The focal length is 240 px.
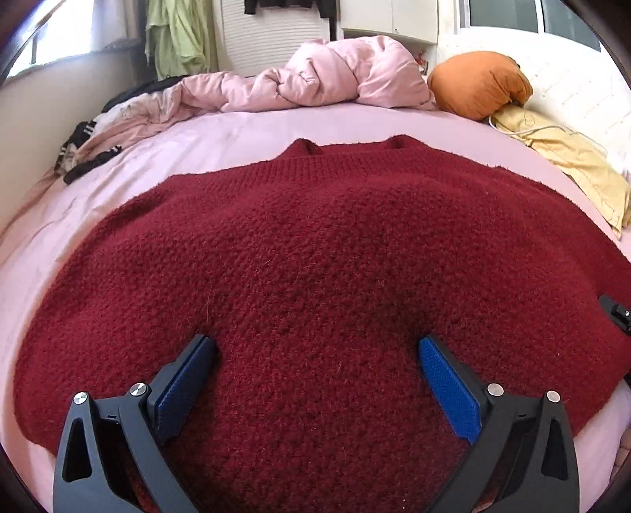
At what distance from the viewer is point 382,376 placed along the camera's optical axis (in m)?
0.089

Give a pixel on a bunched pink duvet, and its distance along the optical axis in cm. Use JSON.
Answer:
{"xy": [335, 74], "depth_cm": 50.7}

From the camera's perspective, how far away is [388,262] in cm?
11.1

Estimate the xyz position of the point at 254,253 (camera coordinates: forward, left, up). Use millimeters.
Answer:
(119, 30, 7)

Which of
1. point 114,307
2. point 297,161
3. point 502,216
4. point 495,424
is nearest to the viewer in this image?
point 495,424

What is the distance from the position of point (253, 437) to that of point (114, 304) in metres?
0.108

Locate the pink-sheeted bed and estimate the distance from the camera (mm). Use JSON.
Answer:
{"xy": [236, 134], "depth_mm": 390}

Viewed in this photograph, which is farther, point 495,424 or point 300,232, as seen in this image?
point 300,232

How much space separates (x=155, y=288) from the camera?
0.367ft

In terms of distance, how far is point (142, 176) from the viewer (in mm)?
299

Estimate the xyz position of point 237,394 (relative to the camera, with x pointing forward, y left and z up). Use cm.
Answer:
(8.5, 3.1, -5.1)

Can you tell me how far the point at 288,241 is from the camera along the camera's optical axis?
0.395 ft

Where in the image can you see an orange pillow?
(477,82)

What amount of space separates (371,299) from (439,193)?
0.085 metres

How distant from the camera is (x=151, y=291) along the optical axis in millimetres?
111

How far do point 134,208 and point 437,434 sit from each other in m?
0.259

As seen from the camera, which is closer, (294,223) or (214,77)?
(294,223)

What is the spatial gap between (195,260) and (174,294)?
0.071 feet

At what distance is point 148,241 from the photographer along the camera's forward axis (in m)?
0.129

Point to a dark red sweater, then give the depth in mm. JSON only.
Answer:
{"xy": [315, 276], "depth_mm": 109}

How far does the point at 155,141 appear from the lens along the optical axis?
483mm
